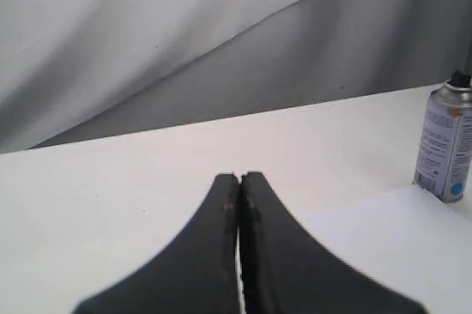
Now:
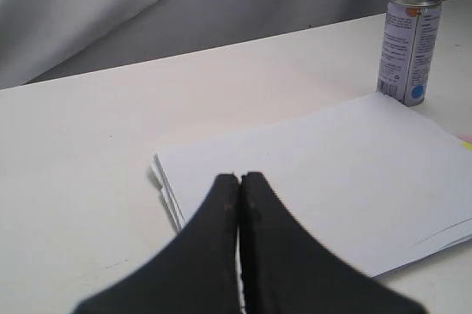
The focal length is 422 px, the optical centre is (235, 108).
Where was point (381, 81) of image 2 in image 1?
[419, 173]
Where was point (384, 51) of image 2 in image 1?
[423, 144]
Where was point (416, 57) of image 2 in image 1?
[456, 156]
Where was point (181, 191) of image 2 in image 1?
hidden
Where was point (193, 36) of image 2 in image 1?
[225, 94]
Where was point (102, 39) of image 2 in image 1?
[138, 96]
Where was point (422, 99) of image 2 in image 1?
[461, 196]
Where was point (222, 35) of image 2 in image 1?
[254, 94]
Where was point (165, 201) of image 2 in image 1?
hidden
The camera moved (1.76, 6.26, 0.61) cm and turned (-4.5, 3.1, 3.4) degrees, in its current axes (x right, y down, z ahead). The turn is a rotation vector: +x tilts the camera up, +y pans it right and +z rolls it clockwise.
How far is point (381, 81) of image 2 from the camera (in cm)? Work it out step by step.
Same point in image 1: (419, 173)
Lens distortion: small
With the camera's turn undone = (419, 173) rotated by (4.5, -3.1, -3.4) degrees = (394, 128)
Disparity in y = 128 - 81 = 47 px
Pixels from centre = 128 - 108 = 20 px
Depth = (focal length * move down - pixels from centre * move ahead) / disparity = (422 * 6.26 - 20 * 0.61) / 47 = (2641.72 - 12.2) / 47 = 2629.52 / 47 = 55.9 cm
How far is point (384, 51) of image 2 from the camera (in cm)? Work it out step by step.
Same point in image 1: (423, 144)
Lens distortion: small
With the camera's turn undone = (423, 144) rotated by (4.5, -3.1, -3.4) degrees = (397, 100)
Disparity in y = 100 - 51 = 49 px
Pixels from centre = 100 - 108 = -8 px
Depth = (focal length * move down - pixels from centre * move ahead) / disparity = (422 * 6.26 - (-8) * 0.61) / 49 = (2641.72 - (-4.88)) / 49 = 2646.6 / 49 = 54.0 cm
